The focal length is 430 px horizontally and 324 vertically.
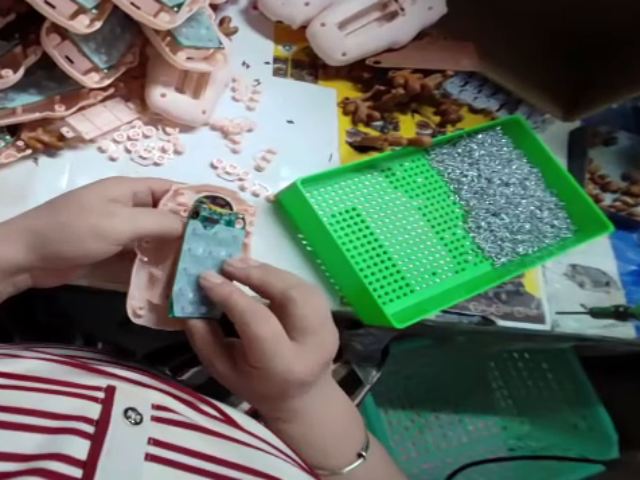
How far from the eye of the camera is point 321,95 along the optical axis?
40.6 cm

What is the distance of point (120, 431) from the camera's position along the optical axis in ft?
0.59

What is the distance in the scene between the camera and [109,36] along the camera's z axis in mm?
254

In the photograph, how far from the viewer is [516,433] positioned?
0.84m

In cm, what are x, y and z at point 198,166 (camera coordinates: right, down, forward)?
(-8.5, -7.3, 31.7)

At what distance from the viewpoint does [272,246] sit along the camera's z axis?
342 mm

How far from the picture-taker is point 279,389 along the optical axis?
0.778 ft

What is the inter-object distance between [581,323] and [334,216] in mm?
255

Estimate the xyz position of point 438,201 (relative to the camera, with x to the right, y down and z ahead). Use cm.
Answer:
(8.8, -4.2, 41.7)

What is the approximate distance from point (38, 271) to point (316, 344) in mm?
150

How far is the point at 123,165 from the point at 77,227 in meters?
0.12

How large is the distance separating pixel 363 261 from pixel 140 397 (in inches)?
8.30

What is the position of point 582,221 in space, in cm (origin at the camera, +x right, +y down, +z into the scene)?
(20.0, -2.2, 47.4)

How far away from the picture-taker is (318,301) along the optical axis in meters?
0.24

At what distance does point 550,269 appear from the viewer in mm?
479

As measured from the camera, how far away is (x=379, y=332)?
513 millimetres

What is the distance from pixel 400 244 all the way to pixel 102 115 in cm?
25.9

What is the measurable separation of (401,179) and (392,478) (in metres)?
0.28
